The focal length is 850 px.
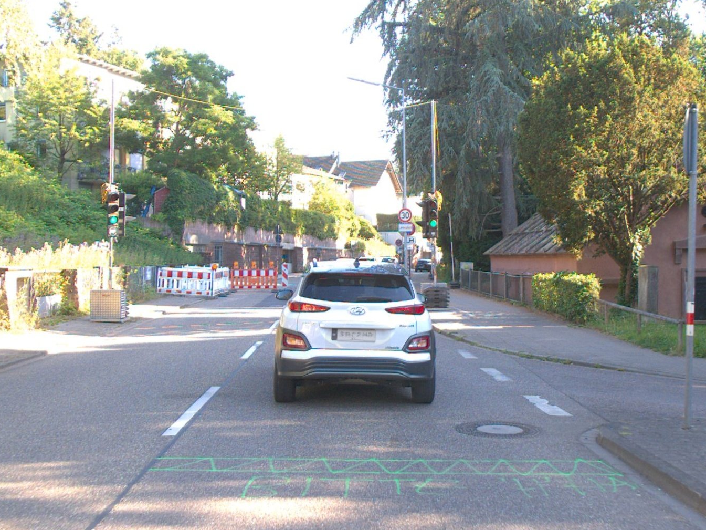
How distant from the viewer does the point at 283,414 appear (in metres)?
8.84

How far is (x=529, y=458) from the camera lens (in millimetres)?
6910

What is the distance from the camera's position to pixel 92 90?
62.7 m

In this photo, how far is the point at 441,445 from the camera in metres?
7.36

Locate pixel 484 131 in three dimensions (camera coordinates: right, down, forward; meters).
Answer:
(5.47, -5.31, 35.05)

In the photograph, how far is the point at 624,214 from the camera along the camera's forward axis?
20.8 meters

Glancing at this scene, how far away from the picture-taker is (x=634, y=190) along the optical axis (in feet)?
70.8

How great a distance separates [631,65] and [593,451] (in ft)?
51.1

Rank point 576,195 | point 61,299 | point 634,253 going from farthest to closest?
point 61,299
point 634,253
point 576,195

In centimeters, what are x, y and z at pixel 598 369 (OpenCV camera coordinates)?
(391, 159, 1339)

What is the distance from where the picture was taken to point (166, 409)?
30.0 ft

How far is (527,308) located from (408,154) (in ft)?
50.0

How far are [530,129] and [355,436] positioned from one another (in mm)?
14432

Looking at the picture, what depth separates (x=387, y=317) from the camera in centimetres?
871

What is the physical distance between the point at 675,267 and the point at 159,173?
39139mm

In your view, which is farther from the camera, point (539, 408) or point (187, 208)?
point (187, 208)

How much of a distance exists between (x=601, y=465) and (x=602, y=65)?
1543 centimetres

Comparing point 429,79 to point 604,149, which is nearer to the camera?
point 604,149

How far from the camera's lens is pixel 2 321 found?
59.6 feet

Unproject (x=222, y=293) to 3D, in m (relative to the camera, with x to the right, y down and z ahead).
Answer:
(-5.52, 1.14, 36.09)

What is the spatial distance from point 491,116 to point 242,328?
18970mm

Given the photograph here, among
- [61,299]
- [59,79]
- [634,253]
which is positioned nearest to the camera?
[634,253]

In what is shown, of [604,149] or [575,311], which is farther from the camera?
[604,149]
